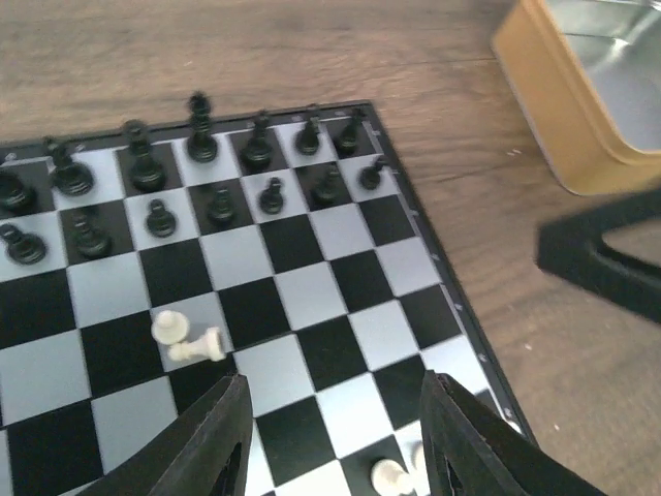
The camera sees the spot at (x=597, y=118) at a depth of 293 mm.
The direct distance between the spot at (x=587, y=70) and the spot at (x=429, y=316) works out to 347 mm.
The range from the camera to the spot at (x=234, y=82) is 286 mm.
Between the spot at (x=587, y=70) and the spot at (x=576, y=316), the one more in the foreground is the spot at (x=576, y=316).
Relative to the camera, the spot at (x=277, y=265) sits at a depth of 222 mm.
